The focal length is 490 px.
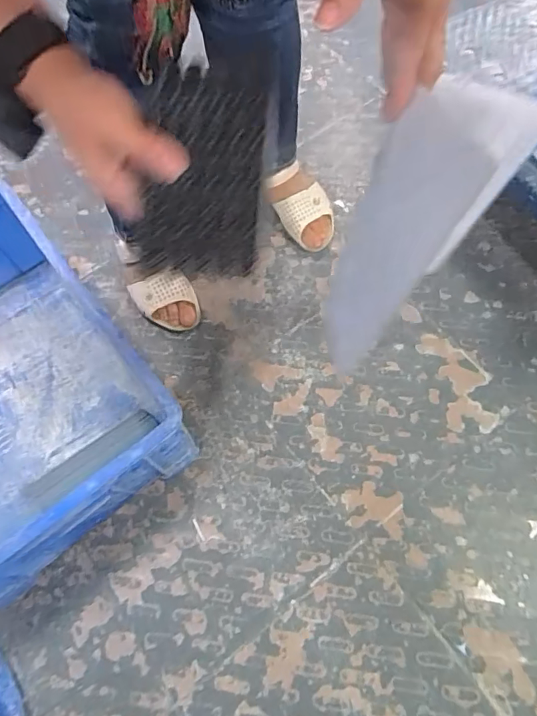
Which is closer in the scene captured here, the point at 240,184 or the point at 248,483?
the point at 240,184

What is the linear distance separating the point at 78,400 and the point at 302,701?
0.509 metres

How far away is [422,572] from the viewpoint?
2.101 feet

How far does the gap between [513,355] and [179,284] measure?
53.6 centimetres

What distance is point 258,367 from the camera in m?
0.767

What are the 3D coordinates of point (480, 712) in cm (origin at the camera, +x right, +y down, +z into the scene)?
(25.1, 41.9, 57.6)

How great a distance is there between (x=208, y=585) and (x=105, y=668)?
0.519 ft

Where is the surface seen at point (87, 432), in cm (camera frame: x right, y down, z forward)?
(-27.0, 11.1, 72.5)

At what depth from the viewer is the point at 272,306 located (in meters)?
0.810

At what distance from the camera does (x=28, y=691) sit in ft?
1.977

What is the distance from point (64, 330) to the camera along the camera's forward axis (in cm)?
79.8

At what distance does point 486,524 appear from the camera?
0.660 metres

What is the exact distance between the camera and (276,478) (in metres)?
0.695

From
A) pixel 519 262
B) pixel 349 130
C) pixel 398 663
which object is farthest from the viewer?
pixel 349 130

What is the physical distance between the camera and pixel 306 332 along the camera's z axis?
2.583 feet

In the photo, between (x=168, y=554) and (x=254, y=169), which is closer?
(x=254, y=169)

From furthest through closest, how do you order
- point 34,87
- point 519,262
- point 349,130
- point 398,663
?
point 349,130 → point 519,262 → point 398,663 → point 34,87

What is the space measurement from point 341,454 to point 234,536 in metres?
0.189

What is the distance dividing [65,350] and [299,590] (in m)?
0.509

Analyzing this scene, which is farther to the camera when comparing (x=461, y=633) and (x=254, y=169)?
(x=461, y=633)

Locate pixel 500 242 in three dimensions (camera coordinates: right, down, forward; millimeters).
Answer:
(400, -200, 838)

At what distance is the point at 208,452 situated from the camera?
2.334ft

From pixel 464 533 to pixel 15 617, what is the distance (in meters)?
0.609
